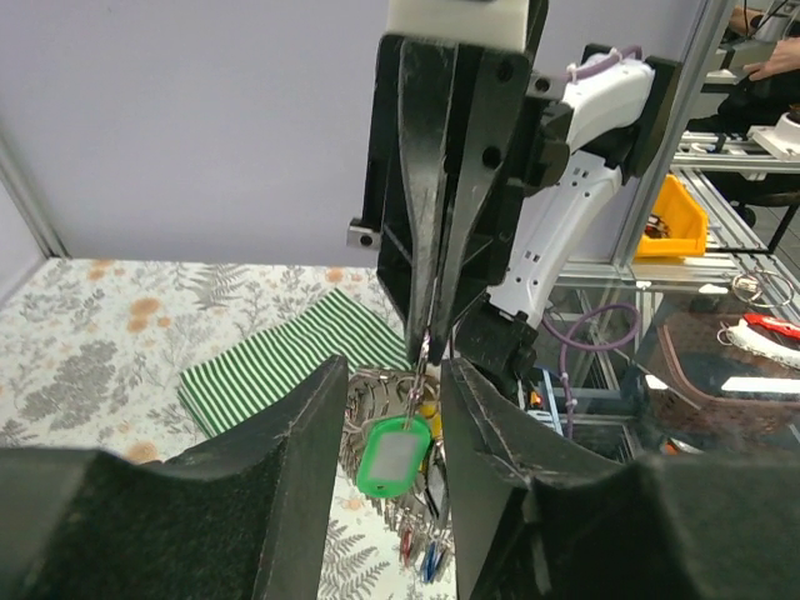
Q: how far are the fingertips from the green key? approx 33 mm
